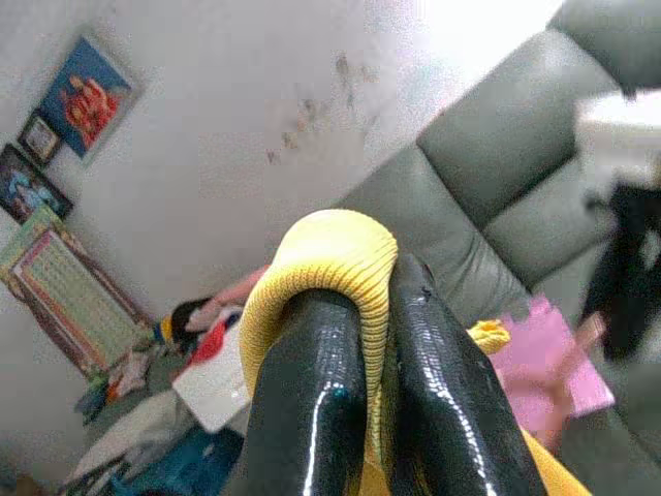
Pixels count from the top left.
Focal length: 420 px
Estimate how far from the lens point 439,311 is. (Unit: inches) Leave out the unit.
2.7

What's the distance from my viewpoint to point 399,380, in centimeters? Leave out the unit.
6.3

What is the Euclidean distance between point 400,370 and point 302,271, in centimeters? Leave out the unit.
2.3

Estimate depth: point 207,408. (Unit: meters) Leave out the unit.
1.063

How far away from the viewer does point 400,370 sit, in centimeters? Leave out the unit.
6.4

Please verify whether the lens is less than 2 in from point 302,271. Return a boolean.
false

